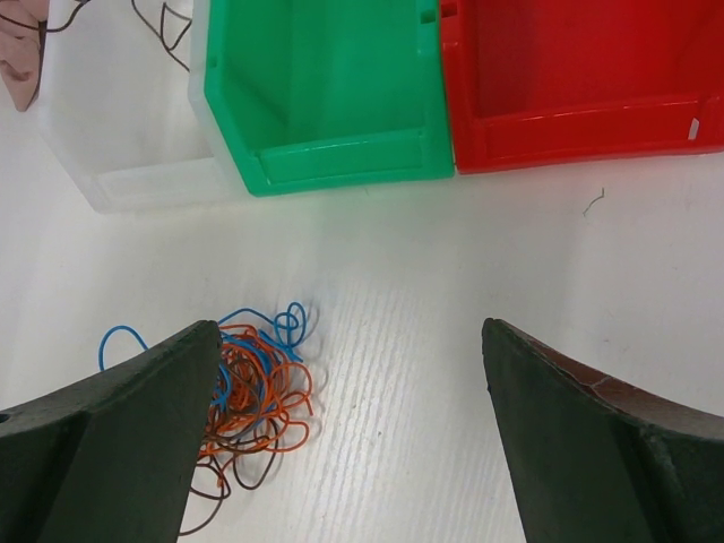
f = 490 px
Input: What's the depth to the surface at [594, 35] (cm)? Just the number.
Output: 26.9
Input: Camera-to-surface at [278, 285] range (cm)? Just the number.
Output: 30.9
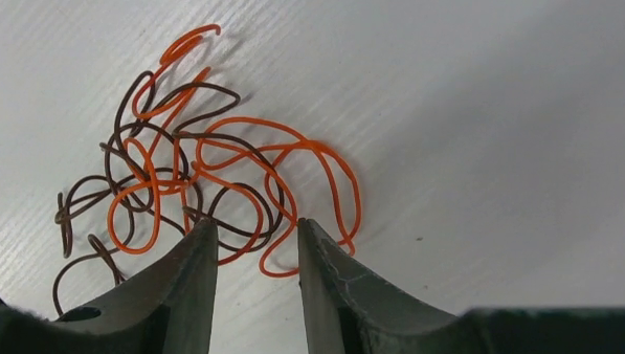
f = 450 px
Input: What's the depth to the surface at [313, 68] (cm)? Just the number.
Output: 17.0
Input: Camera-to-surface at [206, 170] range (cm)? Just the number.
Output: 18.0
